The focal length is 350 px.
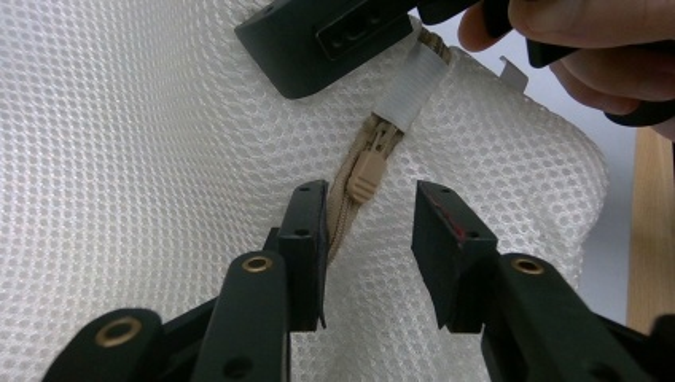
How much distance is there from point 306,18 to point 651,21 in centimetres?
9.5

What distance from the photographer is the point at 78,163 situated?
13.4 cm

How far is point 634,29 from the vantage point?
9.3cm

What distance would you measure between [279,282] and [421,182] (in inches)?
2.21

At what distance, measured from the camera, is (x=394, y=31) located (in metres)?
0.11

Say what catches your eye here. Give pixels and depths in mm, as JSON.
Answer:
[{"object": "zipper", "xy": [351, 198], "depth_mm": 137}]

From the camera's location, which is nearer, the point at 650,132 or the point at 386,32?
the point at 386,32

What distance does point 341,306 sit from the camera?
0.12 m

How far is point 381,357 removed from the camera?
0.11 meters

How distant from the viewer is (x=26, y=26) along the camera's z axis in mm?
125

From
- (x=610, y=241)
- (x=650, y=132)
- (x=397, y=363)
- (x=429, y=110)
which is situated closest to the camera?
(x=397, y=363)

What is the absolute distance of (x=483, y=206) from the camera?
0.13 m

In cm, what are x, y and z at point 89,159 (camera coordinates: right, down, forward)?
(-10.0, -1.3, 13.8)

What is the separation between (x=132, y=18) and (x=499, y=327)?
168 millimetres

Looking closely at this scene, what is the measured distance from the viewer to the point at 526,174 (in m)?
0.13

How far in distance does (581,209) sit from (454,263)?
0.09 metres

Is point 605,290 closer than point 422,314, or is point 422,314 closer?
point 422,314

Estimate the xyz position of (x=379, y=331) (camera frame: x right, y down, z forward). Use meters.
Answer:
(0.013, 0.045, 0.111)
